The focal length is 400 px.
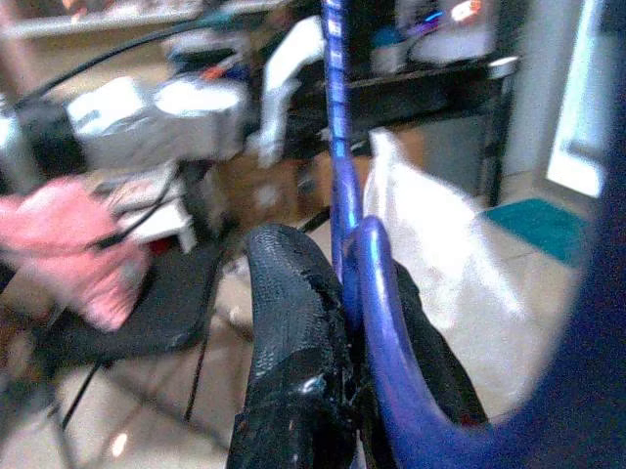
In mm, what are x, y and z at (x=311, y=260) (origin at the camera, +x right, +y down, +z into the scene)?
(0, 6, 76)

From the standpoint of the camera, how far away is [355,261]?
75mm

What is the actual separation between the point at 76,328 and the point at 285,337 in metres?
0.96

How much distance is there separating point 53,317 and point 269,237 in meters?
0.97

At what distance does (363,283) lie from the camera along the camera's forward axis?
6.7cm

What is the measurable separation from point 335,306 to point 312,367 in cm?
1.2

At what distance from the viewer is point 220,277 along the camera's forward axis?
97.3 centimetres

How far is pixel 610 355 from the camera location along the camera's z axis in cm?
5.4

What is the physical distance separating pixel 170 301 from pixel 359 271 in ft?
2.89

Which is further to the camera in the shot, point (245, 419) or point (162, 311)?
point (162, 311)

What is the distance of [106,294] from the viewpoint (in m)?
0.85

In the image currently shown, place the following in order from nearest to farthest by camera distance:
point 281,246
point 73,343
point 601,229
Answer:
1. point 601,229
2. point 281,246
3. point 73,343

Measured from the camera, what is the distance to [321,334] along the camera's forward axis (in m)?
0.06

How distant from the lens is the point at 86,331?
2.783ft

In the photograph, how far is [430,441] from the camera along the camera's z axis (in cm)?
6.4

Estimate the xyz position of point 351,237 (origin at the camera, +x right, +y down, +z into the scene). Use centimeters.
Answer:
(0.9, 0.2, 8.0)

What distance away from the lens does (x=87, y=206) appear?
0.84m

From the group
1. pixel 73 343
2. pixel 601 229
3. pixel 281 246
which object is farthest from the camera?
pixel 73 343

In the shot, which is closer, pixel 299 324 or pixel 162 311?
pixel 299 324

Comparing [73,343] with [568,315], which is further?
[73,343]

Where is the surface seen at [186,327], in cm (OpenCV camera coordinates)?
(-25.6, 20.6, 82.4)
